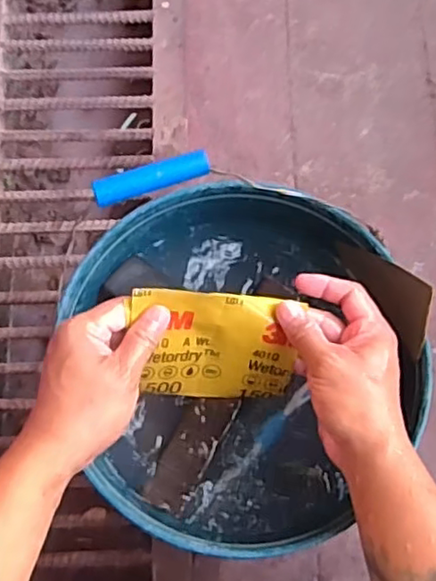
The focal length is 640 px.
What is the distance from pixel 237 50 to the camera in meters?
0.987

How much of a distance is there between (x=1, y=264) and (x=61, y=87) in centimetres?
37.6

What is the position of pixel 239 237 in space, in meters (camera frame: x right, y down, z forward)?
(0.020, -0.049, 0.612)

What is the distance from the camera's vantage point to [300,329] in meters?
0.483

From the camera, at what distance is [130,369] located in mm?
449

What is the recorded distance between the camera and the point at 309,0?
3.342 ft

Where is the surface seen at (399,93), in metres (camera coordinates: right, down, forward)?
(0.267, -0.287, 0.965)

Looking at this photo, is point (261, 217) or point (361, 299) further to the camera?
point (261, 217)

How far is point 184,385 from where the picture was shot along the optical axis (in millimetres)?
546

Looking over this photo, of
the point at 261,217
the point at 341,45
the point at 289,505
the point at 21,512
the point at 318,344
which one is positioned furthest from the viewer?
the point at 341,45

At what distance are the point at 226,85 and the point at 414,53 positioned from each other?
0.936 ft

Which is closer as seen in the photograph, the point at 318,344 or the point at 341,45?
the point at 318,344

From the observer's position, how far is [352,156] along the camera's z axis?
93.4cm

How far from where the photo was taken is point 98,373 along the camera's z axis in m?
0.438

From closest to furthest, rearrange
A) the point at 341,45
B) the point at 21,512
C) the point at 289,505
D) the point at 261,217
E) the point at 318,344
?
the point at 21,512 → the point at 318,344 → the point at 289,505 → the point at 261,217 → the point at 341,45

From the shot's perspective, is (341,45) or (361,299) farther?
(341,45)

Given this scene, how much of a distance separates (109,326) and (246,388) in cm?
14.3

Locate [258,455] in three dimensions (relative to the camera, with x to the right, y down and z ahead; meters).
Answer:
(0.036, 0.149, 0.564)

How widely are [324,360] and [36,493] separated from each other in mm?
220

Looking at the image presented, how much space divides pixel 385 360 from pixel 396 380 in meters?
0.021

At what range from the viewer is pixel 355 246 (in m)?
0.552

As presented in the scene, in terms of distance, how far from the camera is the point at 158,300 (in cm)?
47.9

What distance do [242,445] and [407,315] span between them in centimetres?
18.4
